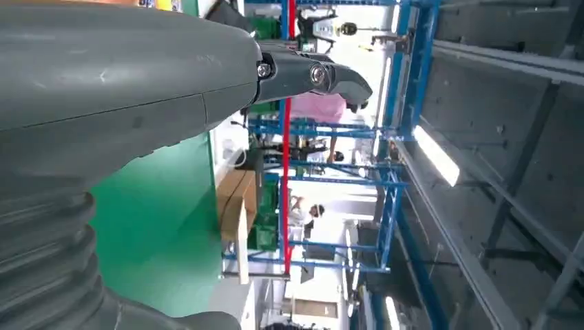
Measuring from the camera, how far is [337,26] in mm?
3348
